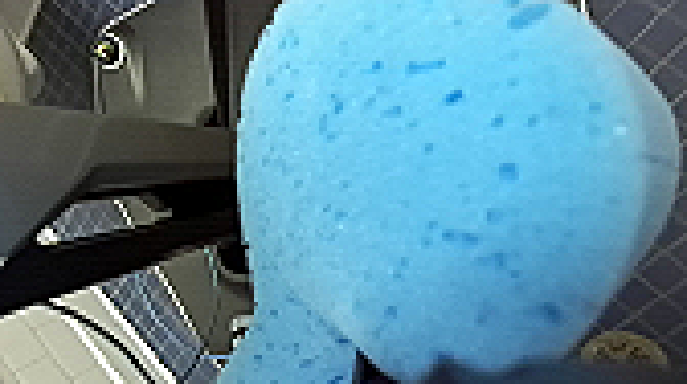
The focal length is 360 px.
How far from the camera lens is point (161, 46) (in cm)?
50.8

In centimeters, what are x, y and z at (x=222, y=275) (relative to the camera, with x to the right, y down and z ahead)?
(-14.5, 10.5, 46.5)

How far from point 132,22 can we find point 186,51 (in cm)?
11.2

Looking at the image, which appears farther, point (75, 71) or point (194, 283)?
point (75, 71)

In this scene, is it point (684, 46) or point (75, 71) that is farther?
point (75, 71)

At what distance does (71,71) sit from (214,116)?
2.479 feet

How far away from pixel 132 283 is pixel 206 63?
0.700 meters

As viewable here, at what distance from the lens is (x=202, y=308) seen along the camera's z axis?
0.485 meters

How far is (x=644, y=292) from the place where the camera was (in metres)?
0.579

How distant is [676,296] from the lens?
22.32 inches

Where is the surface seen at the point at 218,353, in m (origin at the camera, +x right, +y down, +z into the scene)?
(-0.158, 0.217, 0.488)

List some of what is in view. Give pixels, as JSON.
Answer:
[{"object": "bright blue sponge", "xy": [439, 194]}]

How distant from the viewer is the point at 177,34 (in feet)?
1.634

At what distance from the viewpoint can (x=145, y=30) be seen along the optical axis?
1.698 feet

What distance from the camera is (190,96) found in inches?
19.27

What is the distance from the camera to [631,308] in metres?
0.588

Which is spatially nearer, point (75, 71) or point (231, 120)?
point (231, 120)

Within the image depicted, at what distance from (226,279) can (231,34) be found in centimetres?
34.5
